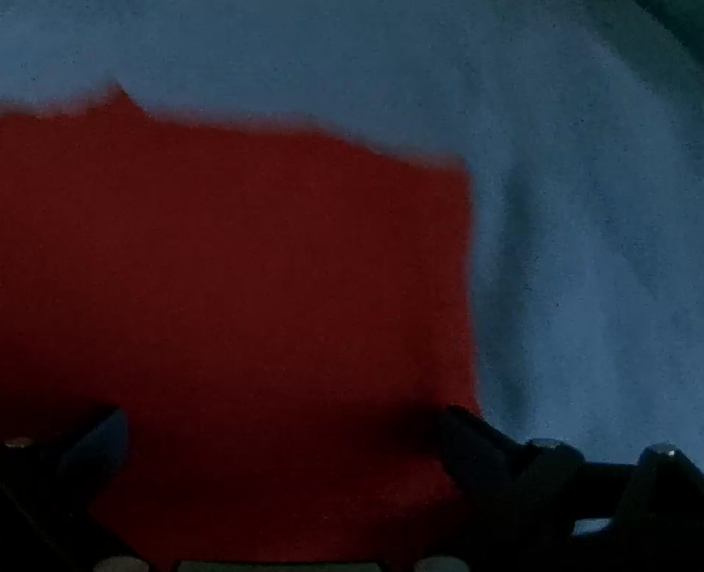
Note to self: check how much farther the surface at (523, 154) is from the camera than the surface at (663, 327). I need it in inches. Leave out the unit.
3.1
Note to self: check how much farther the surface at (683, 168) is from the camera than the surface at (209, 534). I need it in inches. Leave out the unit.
5.2
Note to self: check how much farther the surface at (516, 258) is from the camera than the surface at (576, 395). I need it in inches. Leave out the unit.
1.7
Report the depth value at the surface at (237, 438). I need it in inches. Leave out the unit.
5.6
